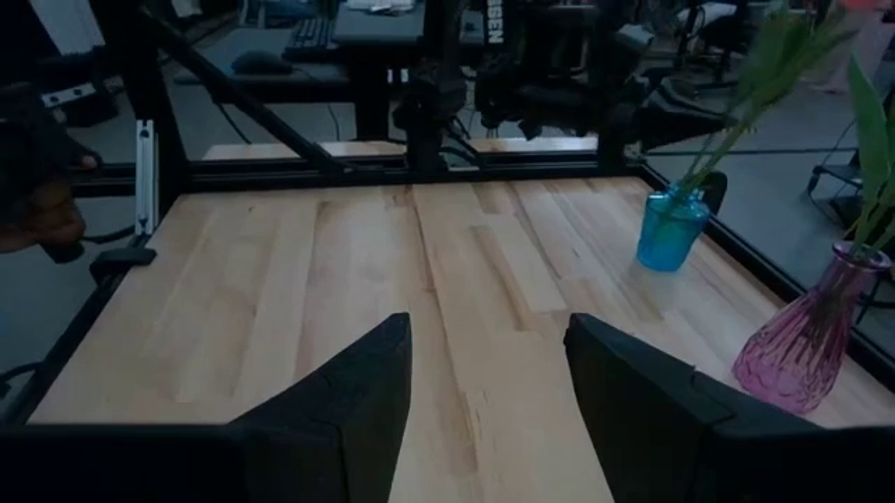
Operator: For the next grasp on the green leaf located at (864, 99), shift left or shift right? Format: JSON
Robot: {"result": "right"}
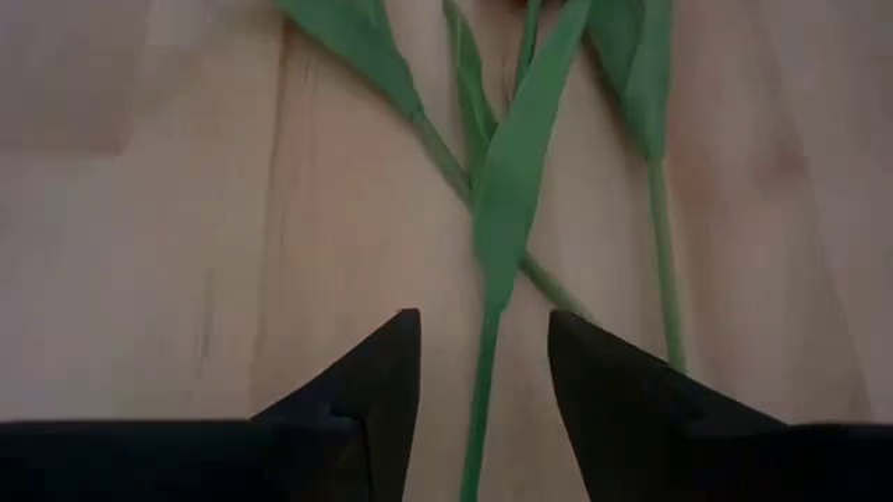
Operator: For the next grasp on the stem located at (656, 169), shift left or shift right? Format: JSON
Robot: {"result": "right"}
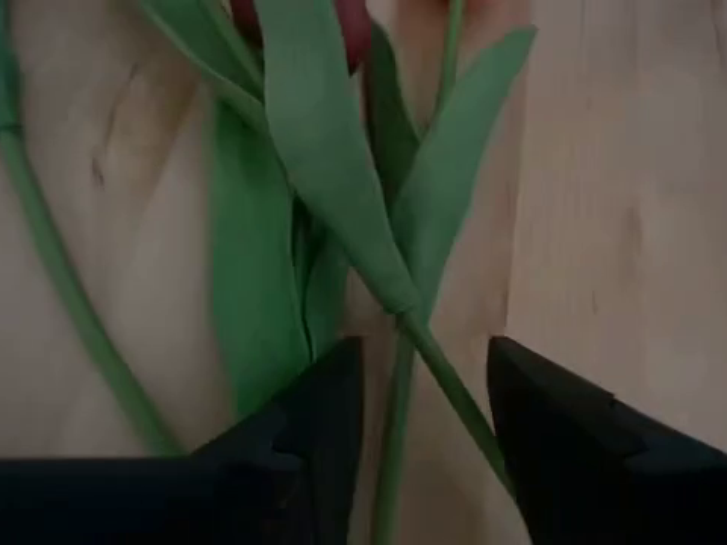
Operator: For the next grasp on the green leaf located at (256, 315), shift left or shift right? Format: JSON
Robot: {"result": "left"}
